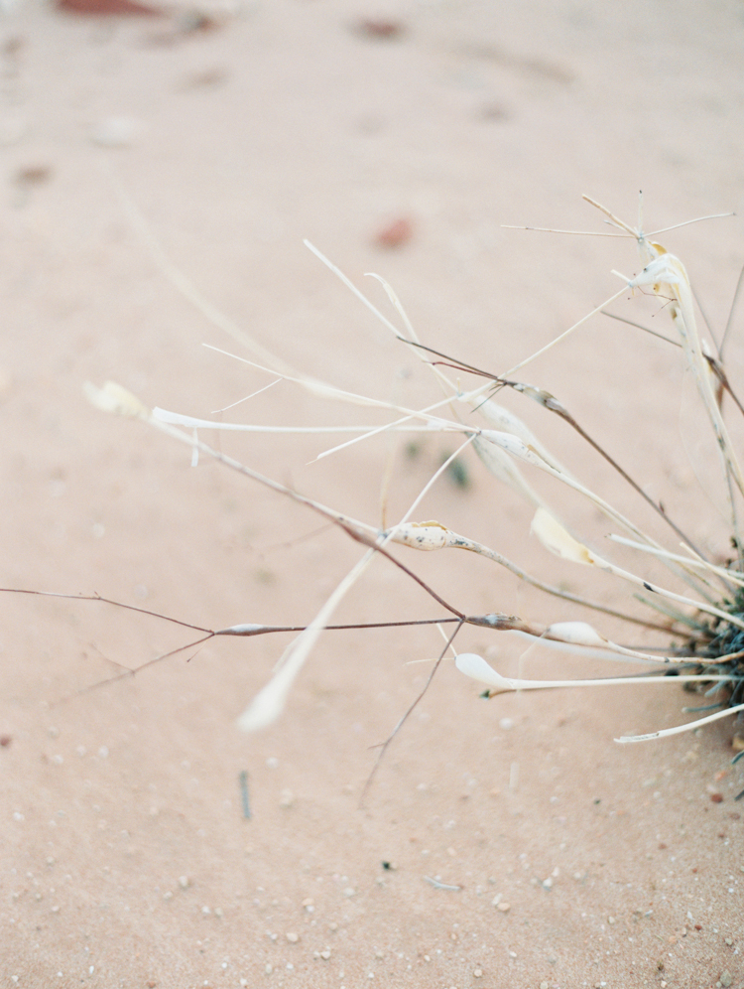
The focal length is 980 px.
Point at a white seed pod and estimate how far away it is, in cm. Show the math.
Pixel: (422, 535)
Edge pixels: (388, 533), (450, 536)
Size in pixels = sqrt((450 - 388)^2 + (536 - 533)^2) = 62 px
Actual size ≈ 2.3 cm
Distance = focal length * actual size / size in pixels = 980 * 2.3 / 62 = 36.4 cm
